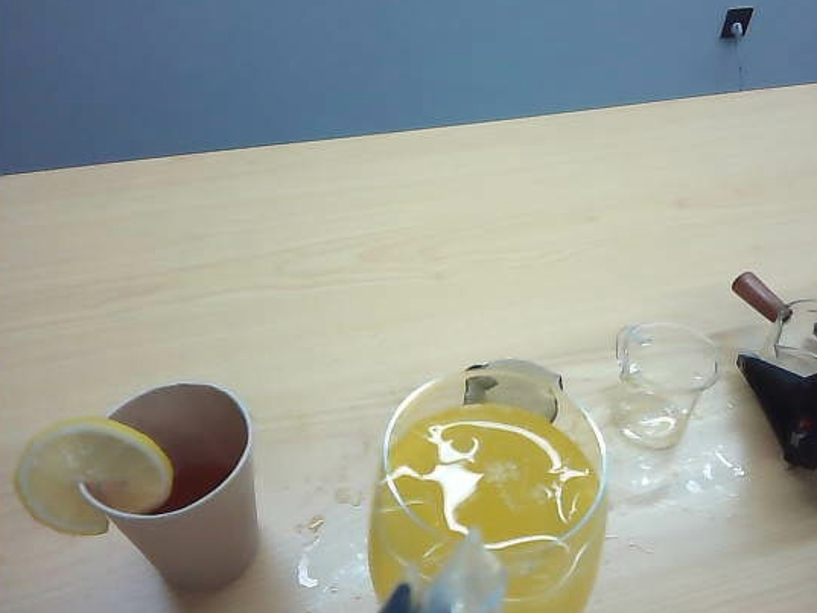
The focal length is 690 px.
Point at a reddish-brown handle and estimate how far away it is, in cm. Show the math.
Pixel: (750, 288)
Endpoints: (738, 276), (778, 316)
Apparent size = sqrt((778 - 738)^2 + (316 - 276)^2) = 57 px
Physical size ≈ 4.1 cm
Distance = focal length * physical size / apparent size = 690 * 4.1 / 57 = 49.6 cm
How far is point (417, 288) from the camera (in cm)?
54.9
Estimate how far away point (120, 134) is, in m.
1.709
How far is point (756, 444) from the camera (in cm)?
46.1
